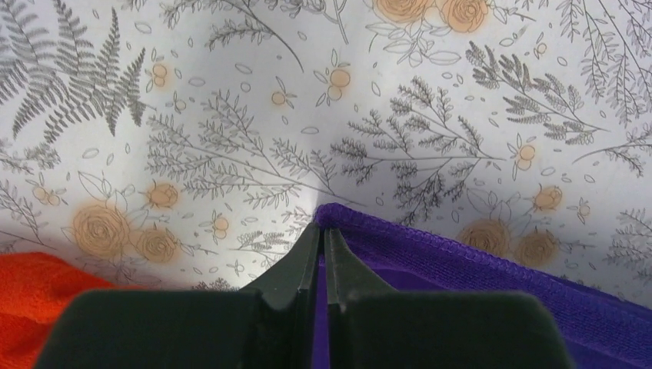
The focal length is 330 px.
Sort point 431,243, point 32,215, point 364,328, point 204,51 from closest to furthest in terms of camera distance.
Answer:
point 364,328
point 431,243
point 204,51
point 32,215

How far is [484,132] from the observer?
0.223 meters

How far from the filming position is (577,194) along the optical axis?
0.234 meters

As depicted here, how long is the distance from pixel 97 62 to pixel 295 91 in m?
0.128

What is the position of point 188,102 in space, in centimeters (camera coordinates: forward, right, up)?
(21.6, -9.1, 5.6)

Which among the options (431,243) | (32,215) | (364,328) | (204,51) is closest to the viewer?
(364,328)

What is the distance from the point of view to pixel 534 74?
0.215 meters

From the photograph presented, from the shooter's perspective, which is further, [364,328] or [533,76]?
[533,76]

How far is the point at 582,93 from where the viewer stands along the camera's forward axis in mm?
218

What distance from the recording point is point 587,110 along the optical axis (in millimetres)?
220

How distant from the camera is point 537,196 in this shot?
234 mm

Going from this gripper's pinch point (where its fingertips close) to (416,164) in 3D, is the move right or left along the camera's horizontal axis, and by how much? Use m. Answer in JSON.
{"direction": "right", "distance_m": 0.064}

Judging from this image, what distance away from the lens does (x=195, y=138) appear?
0.728ft

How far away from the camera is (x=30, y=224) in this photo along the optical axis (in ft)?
0.773

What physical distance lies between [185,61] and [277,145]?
7.9cm

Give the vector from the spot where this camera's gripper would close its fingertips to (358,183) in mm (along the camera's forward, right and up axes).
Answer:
(81, 24, 23)

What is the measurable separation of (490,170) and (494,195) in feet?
0.062

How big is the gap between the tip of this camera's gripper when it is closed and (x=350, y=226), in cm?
2.0

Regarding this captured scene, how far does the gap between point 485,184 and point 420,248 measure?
0.301ft

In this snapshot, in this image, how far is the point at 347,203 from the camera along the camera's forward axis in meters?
0.234

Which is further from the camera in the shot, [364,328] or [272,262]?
[272,262]

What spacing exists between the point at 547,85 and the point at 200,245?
26.3 centimetres

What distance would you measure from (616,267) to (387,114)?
0.694ft

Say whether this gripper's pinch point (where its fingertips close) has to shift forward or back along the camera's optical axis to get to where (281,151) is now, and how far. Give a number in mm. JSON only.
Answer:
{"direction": "forward", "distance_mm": 75}

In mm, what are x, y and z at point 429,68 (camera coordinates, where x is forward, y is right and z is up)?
(213, 66, 77)

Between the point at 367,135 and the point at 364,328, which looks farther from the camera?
the point at 367,135

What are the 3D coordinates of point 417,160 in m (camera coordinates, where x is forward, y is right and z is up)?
(0.227, 0.062, 0.019)
